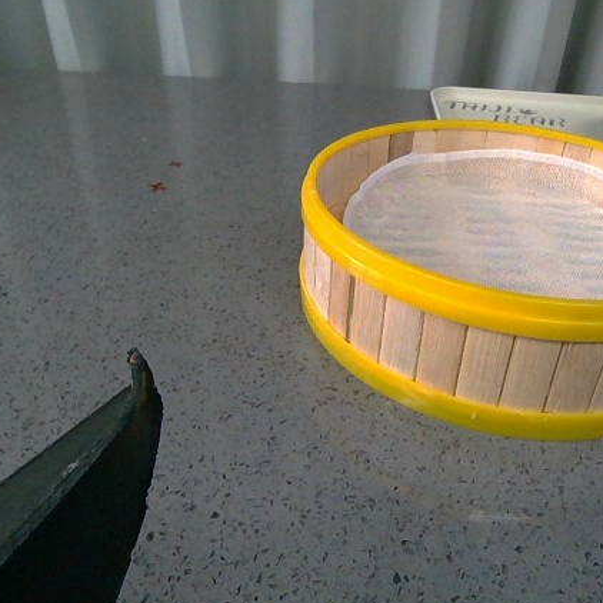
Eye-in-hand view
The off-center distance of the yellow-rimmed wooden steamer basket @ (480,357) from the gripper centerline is 0.04 m to the right.
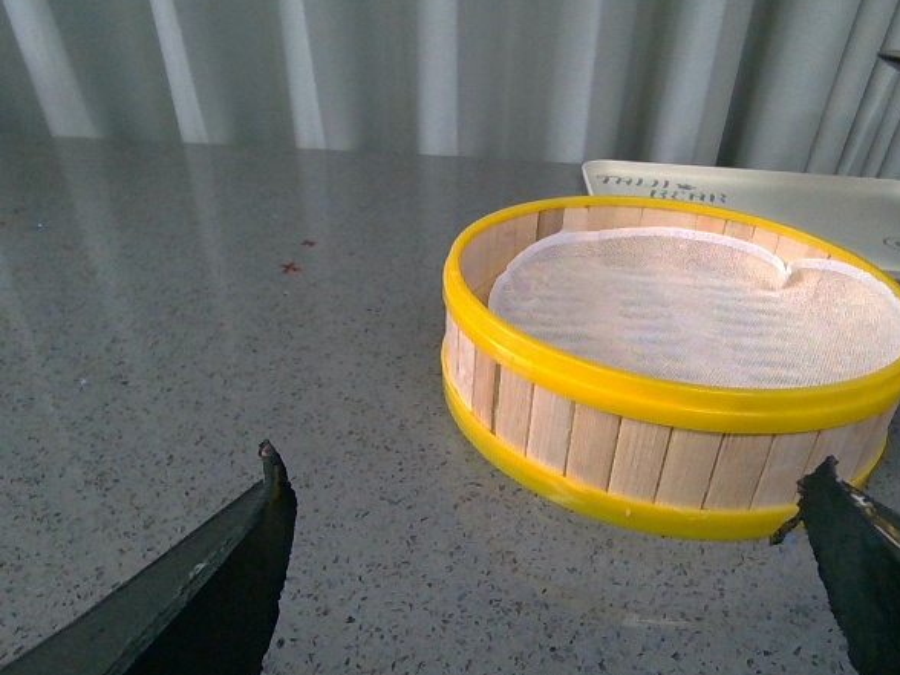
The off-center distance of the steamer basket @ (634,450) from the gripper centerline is 0.04 m to the right.
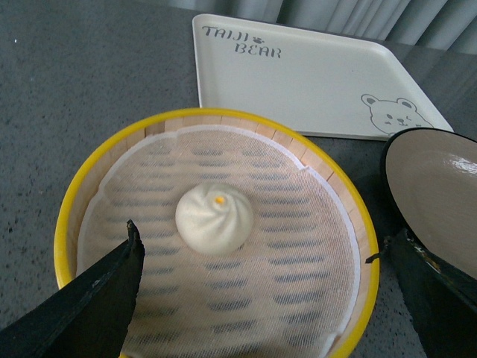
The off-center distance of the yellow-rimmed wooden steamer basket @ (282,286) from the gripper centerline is 0.02 m to the right.
